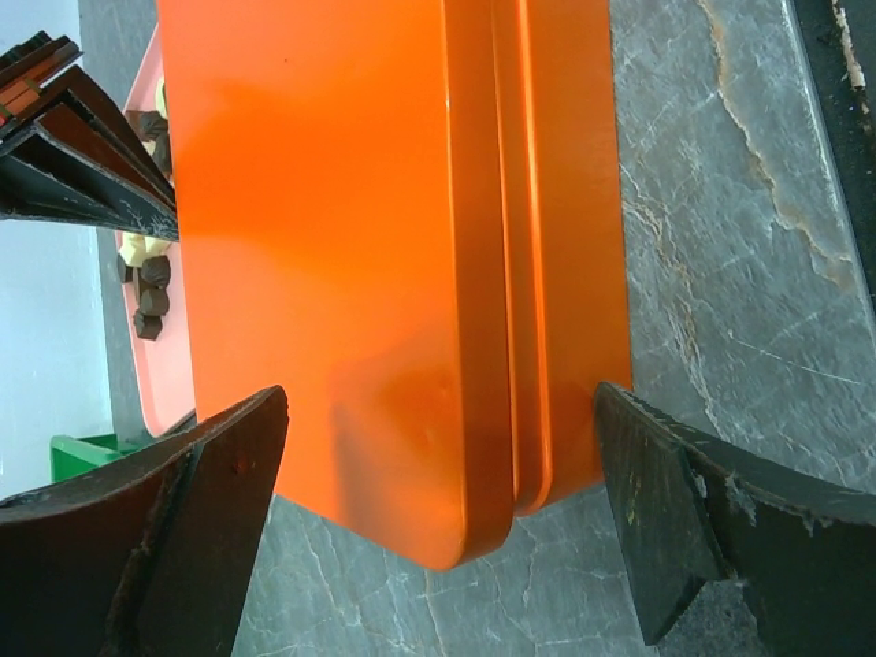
Lateral offset direction of the pink tray seen at (162, 362) relative to the TCP: left or right? Answer in JSON. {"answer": "left"}
In the direction the gripper is pointing, how far off is the pink tray seen at (162, 362), in centimetres? Answer in JSON. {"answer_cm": 20.2}
